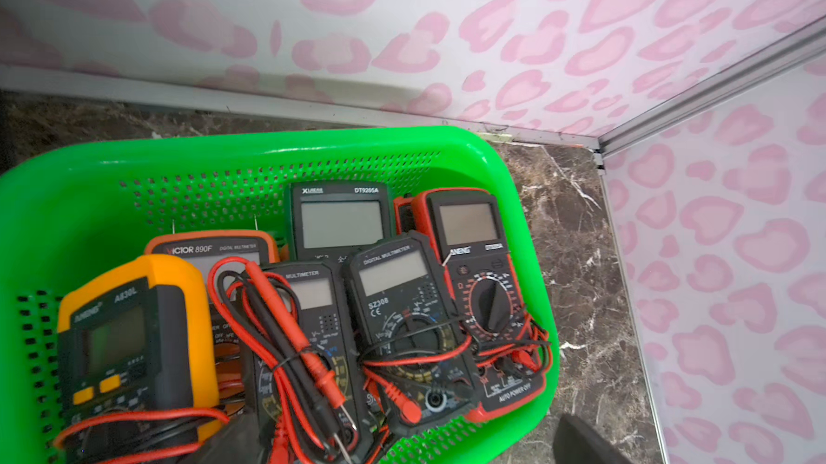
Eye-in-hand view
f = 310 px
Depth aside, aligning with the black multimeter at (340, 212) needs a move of 0.05 m left and 0.01 m up.
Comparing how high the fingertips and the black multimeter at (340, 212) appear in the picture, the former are lower.
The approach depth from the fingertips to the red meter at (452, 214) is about 0.20 m.
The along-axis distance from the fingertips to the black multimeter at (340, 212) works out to 0.17 m.
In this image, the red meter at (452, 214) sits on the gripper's right.
